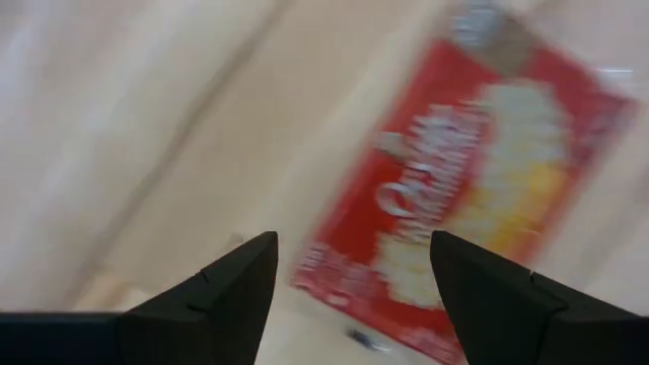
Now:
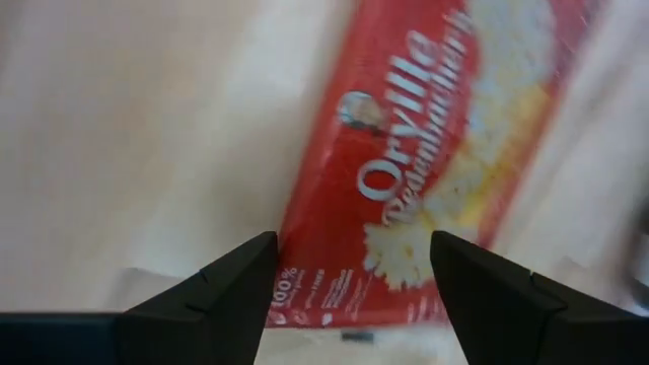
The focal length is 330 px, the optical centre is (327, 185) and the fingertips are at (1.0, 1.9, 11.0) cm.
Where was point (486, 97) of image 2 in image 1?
[499, 160]
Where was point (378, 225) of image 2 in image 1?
[392, 236]
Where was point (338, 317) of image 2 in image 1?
[347, 304]
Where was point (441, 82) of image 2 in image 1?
[457, 141]
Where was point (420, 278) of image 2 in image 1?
[426, 299]
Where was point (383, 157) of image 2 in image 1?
[401, 182]
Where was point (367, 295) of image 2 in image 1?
[374, 295]
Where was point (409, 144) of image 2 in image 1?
[425, 178]
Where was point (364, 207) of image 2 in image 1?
[381, 216]
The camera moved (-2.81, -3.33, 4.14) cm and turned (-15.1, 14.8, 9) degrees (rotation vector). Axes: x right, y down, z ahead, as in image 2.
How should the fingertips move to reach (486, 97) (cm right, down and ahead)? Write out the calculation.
In image 1: (499, 160)
Lens distortion: small
Without the rotation = (499, 160) rotated by (15.1, -14.8, -9) degrees = (396, 55)
Parallax in x = 396 - 486 = -90 px
Pixels from centre = 396 - 327 = 69 px
Depth = (focal length * move right - pixels from centre * move ahead) / parallax = (330 * (-2.81) - 69 * 4.14) / (-90) = (-927.3 - 285.66) / (-90) = -1212.96 / (-90) = 13.5 cm
Right of the camera = (x - centre x) * depth / focal length = (486 - 327) * 13.5 / 330 = 6.5 cm
Down from the camera = (y - centre y) * depth / focal length = (97 - 185) * 13.5 / 330 = -3.6 cm
Offset = (right, down, depth) - fingertips = (6.5, -3.6, 13.5) - (1.0, 1.9, 11.0) = (5.5, -5.5, 2.5) cm
Would closing now pinch that exact spot? no
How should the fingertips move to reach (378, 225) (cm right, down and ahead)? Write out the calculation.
In image 1: (392, 236)
Lens distortion: small
Without the rotation = (392, 236) rotated by (15.1, -14.8, -9) degrees = (306, 144)
Parallax in y = 144 - 225 = -81 px
Pixels from centre = 144 - 185 = -41 px
Depth = (focal length * move down - pixels from centre * move ahead) / parallax = (330 * (-3.33) - (-41) * 4.14) / (-81) = (-1098.9 - (-169.74)) / (-81) = -929.16 / (-81) = 11.5 cm
Right of the camera = (x - centre x) * depth / focal length = (378 - 327) * 11.5 / 330 = 1.8 cm
Down from the camera = (y - centre y) * depth / focal length = (225 - 185) * 11.5 / 330 = 1.4 cm
Offset = (right, down, depth) - fingertips = (1.8, 1.4, 11.5) - (1.0, 1.9, 11.0) = (0.8, -0.5, 0.5) cm
Would closing now pinch that exact spot? maybe
